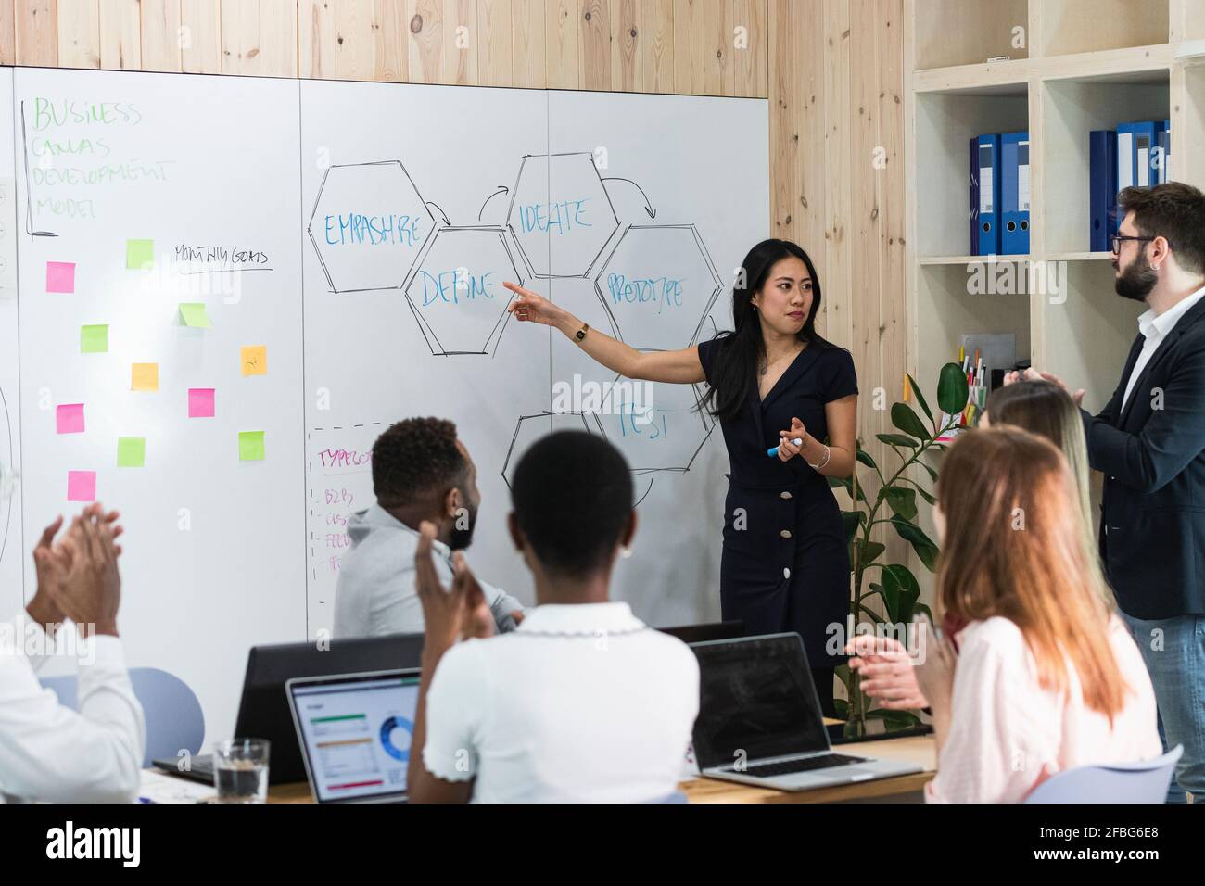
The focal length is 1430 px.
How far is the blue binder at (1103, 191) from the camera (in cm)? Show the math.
Endpoints: (1103, 130), (1103, 251)
True size ≈ 35.1 cm
Apparent size = 251 − 130 = 121 px
Depth = focal length × true size / apparent size = 1430 × 35.1 / 121 = 414.8 cm
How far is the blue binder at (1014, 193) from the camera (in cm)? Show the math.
Endpoints: (1014, 133), (1014, 255)
True size ≈ 37.3 cm
Apparent size = 255 − 133 = 122 px
Depth = focal length × true size / apparent size = 1430 × 37.3 / 122 = 437.2 cm
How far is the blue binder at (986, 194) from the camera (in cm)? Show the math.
Endpoints: (985, 135), (985, 256)
True size ≈ 37.8 cm
Apparent size = 256 − 135 = 121 px
Depth = focal length × true size / apparent size = 1430 × 37.8 / 121 = 446.7 cm
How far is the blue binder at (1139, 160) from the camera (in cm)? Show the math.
Endpoints: (1136, 122), (1137, 186)
True size ≈ 18.0 cm
Apparent size = √((1137 − 1136)² + (186 − 122)²) = 64 px
Depth = focal length × true size / apparent size = 1430 × 18.0 / 64 = 402.2 cm
